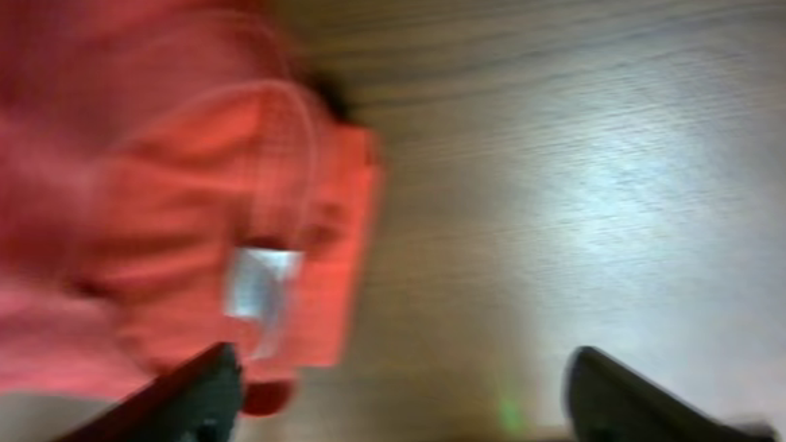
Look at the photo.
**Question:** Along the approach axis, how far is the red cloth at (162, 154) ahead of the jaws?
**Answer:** 8.3cm

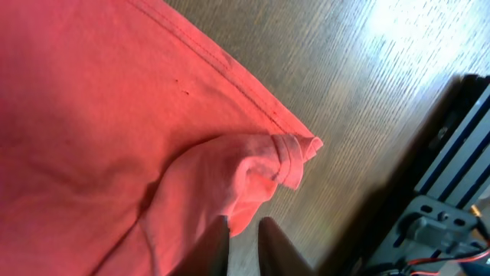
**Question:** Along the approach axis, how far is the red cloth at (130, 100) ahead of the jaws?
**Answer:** 11.9cm

